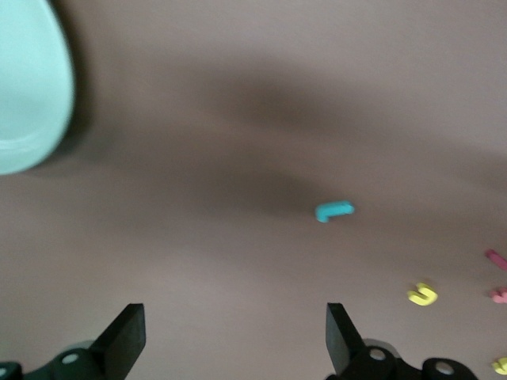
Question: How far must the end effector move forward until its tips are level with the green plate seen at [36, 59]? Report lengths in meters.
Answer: 0.083 m

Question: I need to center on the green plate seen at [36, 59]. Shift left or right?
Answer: left

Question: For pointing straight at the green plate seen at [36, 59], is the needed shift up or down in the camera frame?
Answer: up

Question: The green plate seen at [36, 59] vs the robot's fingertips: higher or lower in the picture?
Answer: higher

